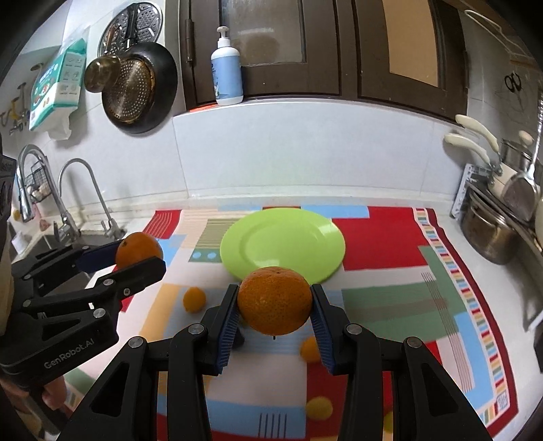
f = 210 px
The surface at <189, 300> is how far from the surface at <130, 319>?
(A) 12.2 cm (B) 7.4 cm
(A) 12.2 cm
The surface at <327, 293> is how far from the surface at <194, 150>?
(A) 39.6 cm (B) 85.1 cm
(A) 39.6 cm
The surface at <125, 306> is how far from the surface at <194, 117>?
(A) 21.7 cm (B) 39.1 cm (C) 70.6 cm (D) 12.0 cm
(B) 39.1 cm
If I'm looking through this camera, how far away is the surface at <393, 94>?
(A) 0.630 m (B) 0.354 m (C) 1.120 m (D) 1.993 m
(B) 0.354 m
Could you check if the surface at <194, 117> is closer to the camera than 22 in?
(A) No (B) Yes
(B) Yes
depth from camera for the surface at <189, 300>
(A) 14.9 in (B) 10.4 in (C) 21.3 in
(B) 10.4 in
